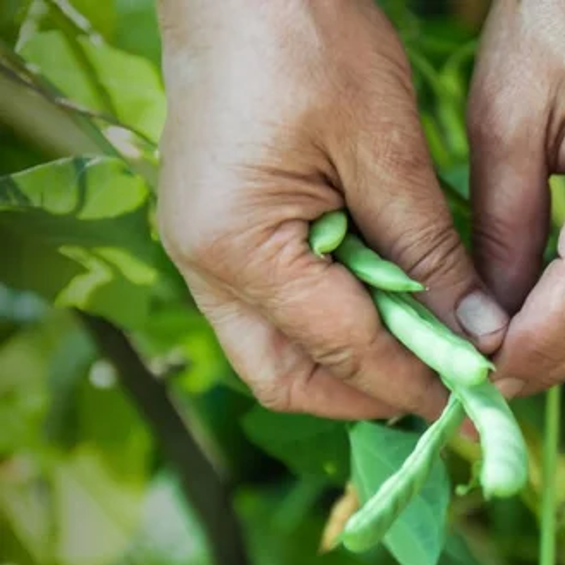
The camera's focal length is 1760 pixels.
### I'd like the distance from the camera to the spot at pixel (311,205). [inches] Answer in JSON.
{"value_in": 19.0}

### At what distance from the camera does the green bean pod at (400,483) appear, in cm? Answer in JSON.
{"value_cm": 43.0}

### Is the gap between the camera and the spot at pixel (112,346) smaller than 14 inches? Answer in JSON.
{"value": false}

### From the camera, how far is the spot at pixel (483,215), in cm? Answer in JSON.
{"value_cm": 52.9}

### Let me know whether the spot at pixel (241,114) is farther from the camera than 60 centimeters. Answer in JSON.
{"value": false}

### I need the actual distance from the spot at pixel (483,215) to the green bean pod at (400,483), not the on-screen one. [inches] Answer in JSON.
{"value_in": 4.9}

